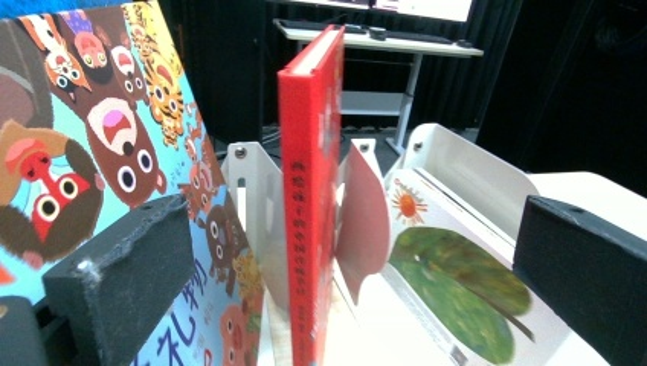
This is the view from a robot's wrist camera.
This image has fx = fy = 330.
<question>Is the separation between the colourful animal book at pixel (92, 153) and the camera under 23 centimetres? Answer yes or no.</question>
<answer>yes</answer>
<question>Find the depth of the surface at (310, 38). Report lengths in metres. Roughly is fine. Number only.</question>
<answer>1.48</answer>
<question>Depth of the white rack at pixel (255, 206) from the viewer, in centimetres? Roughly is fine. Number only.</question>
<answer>28</answer>
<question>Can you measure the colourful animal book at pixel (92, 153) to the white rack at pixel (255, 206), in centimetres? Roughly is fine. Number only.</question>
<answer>16</answer>
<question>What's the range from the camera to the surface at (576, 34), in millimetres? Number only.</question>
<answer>1414</answer>
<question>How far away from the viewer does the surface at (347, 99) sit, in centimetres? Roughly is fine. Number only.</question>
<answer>217</answer>
